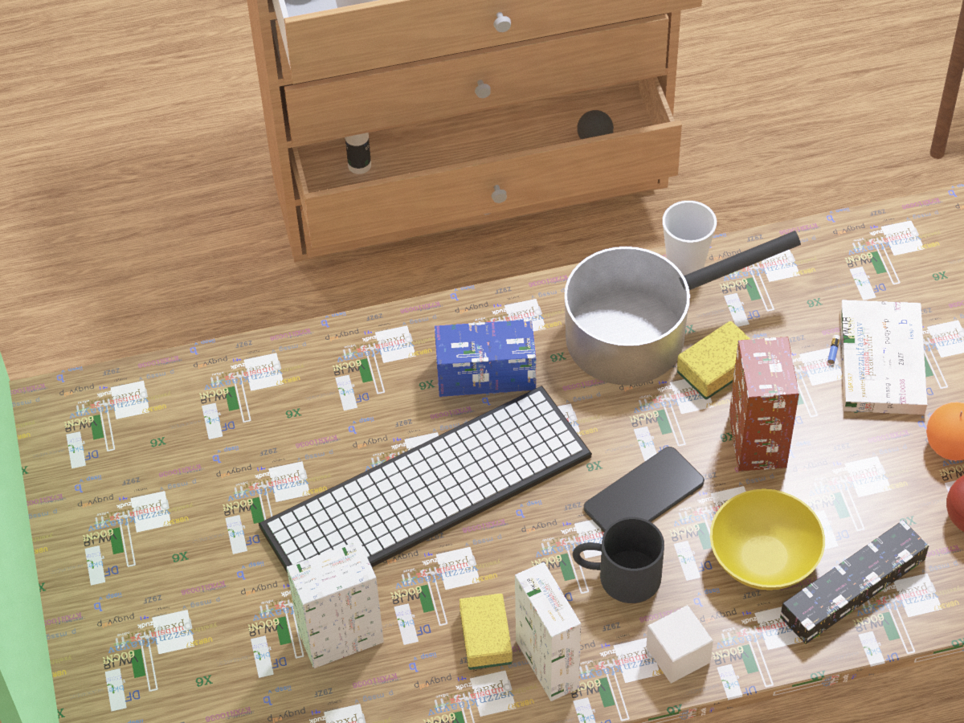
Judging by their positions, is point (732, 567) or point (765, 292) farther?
point (765, 292)

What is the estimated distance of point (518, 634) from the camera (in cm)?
275.7

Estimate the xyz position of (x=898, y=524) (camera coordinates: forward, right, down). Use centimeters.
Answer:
(283.3, 53.7, 21.1)

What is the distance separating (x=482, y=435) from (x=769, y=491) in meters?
0.39

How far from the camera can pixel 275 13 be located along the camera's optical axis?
358.0cm

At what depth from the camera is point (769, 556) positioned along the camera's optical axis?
2.85 metres

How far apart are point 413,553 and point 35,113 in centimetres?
183.3

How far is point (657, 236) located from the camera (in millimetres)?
4126

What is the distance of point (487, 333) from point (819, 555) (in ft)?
1.77

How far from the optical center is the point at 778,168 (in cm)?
421.9

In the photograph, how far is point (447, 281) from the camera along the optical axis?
13.362ft

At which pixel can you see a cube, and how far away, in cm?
(679,643), 271.3 cm

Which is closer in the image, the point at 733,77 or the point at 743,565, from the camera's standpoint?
the point at 743,565

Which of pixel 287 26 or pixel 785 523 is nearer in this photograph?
pixel 785 523

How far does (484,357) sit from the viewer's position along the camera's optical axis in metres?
2.96

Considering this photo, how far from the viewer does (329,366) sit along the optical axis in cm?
304.6

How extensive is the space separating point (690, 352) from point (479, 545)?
1.328 ft

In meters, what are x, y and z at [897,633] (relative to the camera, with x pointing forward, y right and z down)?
(2.782, 0.527, 0.344)
